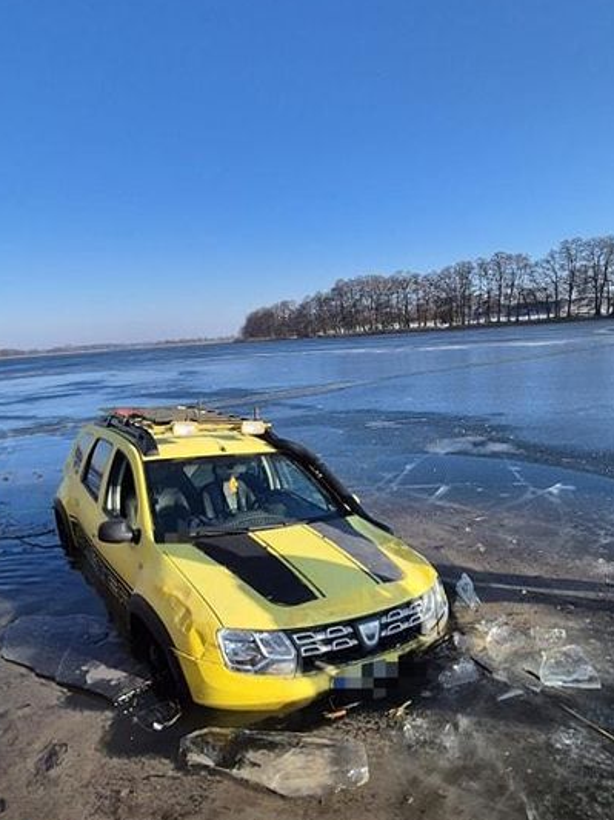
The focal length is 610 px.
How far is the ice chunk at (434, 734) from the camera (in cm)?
379.9
